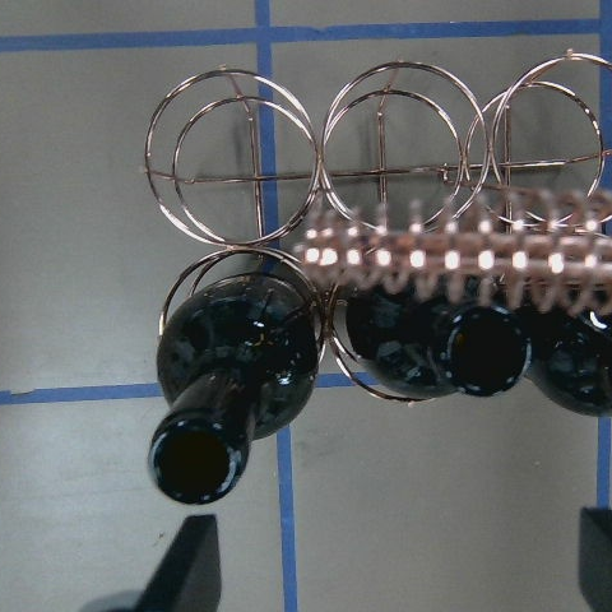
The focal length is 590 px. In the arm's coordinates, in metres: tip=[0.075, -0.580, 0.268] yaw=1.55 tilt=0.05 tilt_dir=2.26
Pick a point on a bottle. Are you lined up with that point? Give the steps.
Bottle: at (239, 356)
Going straight down, the gripper lands at: (354, 365)
Gap right in the picture ≈ -0.053 m
Gap up in the picture ≈ 0.036 m
Picture right, in the arm's axes = (cos(yaw), sin(yaw)) = (cos(1.55), sin(1.55)) = (0.021, 1.000)
Picture up, in the arm's axes = (-sin(yaw), cos(yaw)) = (-1.000, 0.021)
Move = gap right × picture right + gap up × picture up = -0.053 × (0.021, 1.000) + 0.036 × (-1.000, 0.021) = (-0.037, -0.052) m
New position = tip + move = (0.075, -0.580) + (-0.037, -0.052) = (0.038, -0.632) m
Length of the move = √((-0.037)² + (-0.052)²) = 0.064 m
Lined up (within 0.02 m)? 0.064 ≥ 0.02, so no
